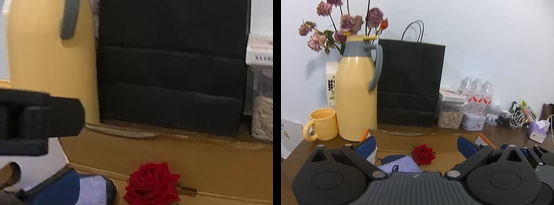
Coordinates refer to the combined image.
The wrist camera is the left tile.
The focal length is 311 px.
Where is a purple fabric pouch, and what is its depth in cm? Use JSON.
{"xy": [91, 193], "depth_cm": 26.6}
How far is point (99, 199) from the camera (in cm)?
25.9
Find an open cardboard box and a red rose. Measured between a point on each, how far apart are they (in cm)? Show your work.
Open cardboard box: at (222, 164), depth ≈ 32.0 cm
Red rose: at (153, 187), depth ≈ 30.1 cm
Difference across the image ≈ 7.5 cm
Depth difference = 32.0 - 30.1 = 1.9 cm
Distance = sqrt(difference across the image^2 + depth difference^2) = sqrt(7.5^2 + 1.9^2) = 7.7 cm
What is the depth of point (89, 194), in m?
0.265
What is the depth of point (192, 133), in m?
0.504
